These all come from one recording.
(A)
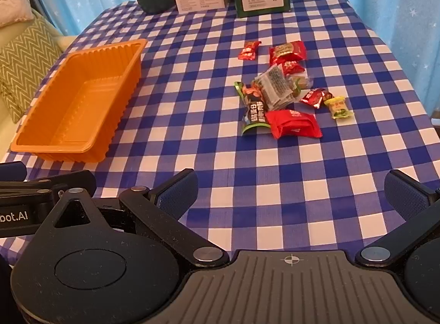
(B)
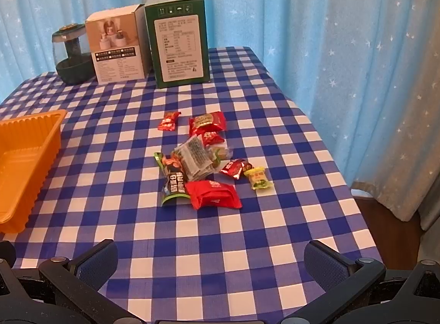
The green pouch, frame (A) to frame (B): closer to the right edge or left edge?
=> left edge
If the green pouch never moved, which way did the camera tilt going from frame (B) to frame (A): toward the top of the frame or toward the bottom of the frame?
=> toward the bottom of the frame
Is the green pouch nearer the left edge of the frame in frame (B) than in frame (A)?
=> yes
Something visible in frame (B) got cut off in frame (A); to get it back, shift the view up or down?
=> up
